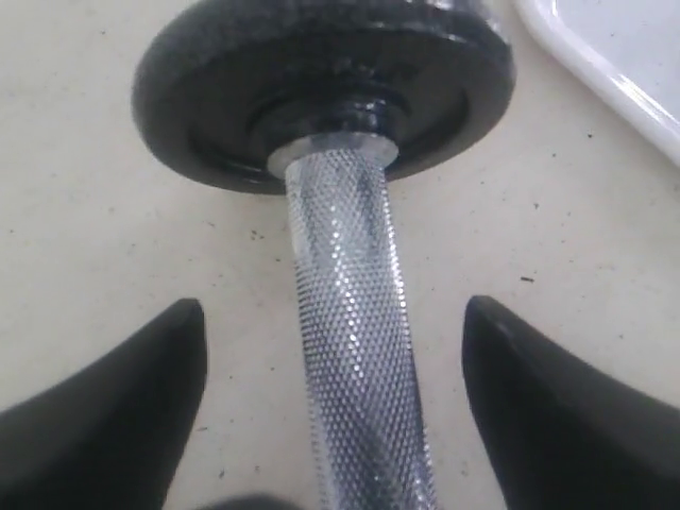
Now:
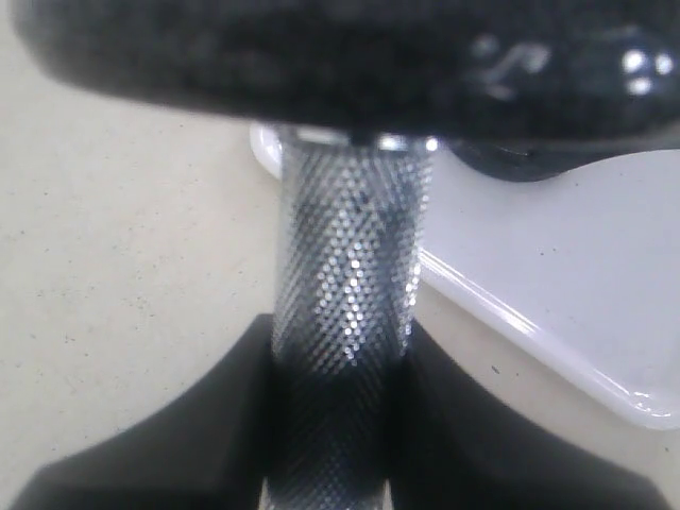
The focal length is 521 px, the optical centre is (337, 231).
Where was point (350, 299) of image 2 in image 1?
moved
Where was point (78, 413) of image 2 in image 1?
[246, 310]
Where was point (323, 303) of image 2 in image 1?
moved
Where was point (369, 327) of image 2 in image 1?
moved
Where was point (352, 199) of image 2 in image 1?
moved
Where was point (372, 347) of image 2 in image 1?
moved
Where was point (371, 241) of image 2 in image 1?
moved
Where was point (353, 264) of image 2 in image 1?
moved
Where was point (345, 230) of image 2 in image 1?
moved
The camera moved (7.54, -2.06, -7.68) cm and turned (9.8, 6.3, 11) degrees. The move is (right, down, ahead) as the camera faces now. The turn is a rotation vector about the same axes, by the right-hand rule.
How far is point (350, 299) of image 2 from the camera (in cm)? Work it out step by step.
Same point in image 1: it moved, so can't triangulate
Estimated depth ≈ 9.1 cm
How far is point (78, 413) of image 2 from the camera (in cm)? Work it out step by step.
Same point in image 1: (246, 310)
Lens distortion: small
With the camera's turn undone = (246, 310) rotated by (-9.8, -6.3, -11) degrees = (207, 430)
Disparity in x = 207 − 78 = 129 px
Pixels from centre = 207 − 337 = -130 px
Depth = (focal length × move right − pixels from centre × move ahead) / disparity = (521 × 7.54 − (-130) × (-7.68)) / 129 = (3928.34 − 998.4) / 129 = 2929.94 / 129 = 22.7 cm
